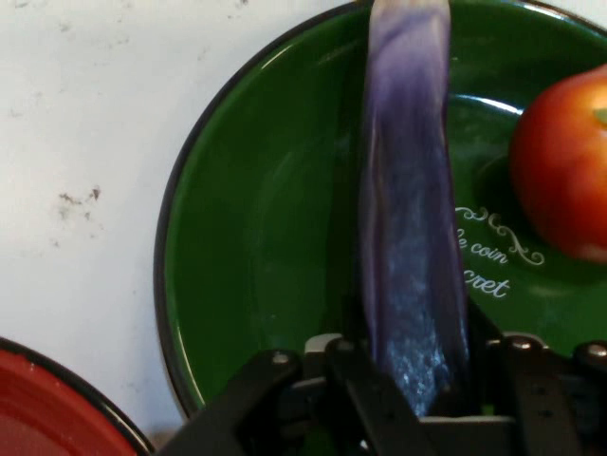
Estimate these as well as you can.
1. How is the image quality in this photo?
The photo is a little soft and grainy, with bright reflections on the shiny surfaces.
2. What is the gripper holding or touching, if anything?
A long purple eggplant
3. What's the spatial distance between the red plate @ (47, 403) and pixel (185, 390)? A rough figure will do. Answer in a sentence.
The segment joining the red plate @ (47, 403) and pixel (185, 390) has a length of 46 mm.
4. Give me the direct distance from pixel (87, 374) to the red tomato @ (564, 170). A rough figure will do. Answer in a sentence.
Pixel (87, 374) and the red tomato @ (564, 170) sit about 189 mm from each other.
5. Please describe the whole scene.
A black gripper is at a long purple eggplant over a green dish with a dark rim and white decorative lettering. A red tomato sits on the right side of the dish. Part of a red dish shows in the lower left, and the surface underneath is white with a few dark specks.
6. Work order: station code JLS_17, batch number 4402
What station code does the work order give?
JLS_17
7. For this image, determine the depth of the red tomato @ (564, 170). A rough figure will do. Answer in a sentence.
The camera is separated from the red tomato @ (564, 170) by 196 mm.
